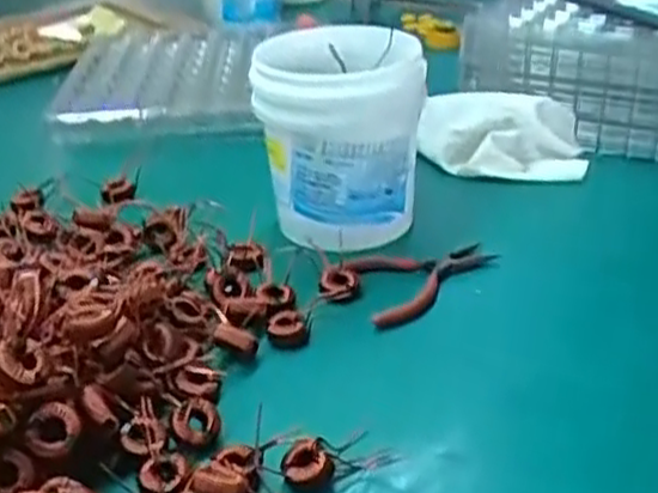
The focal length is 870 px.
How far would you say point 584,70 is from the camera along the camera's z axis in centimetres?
74.3

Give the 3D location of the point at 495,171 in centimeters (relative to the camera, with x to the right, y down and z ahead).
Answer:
(14.3, -6.4, 74.5)

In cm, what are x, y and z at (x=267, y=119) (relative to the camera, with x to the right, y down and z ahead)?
(-4.3, -9.0, 61.7)

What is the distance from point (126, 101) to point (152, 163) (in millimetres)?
154

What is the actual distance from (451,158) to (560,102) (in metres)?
0.110

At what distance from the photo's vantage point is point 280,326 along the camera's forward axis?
54.7 cm

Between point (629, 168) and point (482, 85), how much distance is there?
0.151m

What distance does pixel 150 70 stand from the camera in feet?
3.034

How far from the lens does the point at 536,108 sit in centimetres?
76.3

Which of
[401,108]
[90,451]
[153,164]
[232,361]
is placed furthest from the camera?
[153,164]

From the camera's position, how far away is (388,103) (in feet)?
1.953

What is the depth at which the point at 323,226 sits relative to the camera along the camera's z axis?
2.059 feet

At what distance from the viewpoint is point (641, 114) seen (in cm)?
74.5

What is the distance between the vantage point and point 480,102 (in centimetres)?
76.6

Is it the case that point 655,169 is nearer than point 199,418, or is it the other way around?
point 199,418

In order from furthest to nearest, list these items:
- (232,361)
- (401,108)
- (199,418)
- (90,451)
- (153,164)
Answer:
(153,164)
(401,108)
(232,361)
(199,418)
(90,451)

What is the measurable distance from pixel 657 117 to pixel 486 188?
15.9cm

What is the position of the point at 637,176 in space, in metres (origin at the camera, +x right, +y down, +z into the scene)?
(0.272, -0.062, 0.761)

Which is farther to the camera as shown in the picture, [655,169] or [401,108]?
[655,169]

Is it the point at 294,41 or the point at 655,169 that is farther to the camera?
the point at 655,169

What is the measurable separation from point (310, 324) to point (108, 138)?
34.6 centimetres

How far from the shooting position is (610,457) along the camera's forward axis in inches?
19.73

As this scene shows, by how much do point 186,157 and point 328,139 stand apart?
0.622 feet
